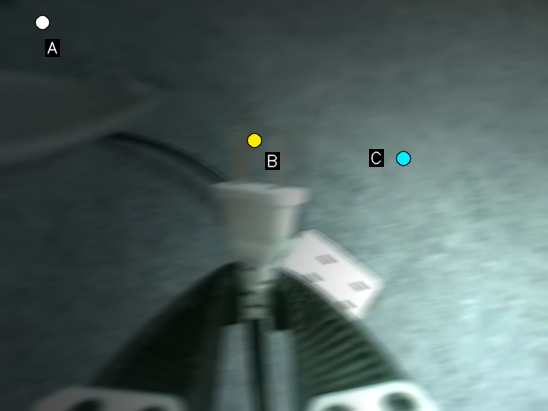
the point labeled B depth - 23.1 centimetres
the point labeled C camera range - 23.9 centimetres
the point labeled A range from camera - 23.5 centimetres
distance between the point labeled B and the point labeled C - 9.3 centimetres
